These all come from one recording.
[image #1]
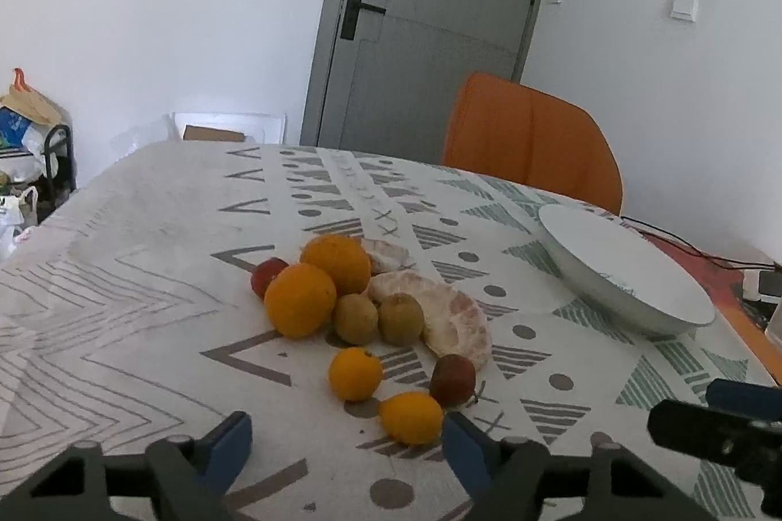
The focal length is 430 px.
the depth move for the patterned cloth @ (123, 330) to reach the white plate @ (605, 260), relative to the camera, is farther
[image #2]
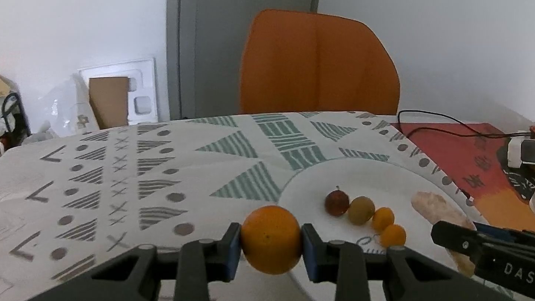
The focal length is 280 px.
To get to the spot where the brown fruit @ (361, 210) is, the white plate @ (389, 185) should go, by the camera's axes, 4.5 cm to the left, 2.2 cm down and 3.2 cm back.
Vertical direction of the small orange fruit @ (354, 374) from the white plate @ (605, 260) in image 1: down
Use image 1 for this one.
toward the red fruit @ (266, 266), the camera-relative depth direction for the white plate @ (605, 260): closer
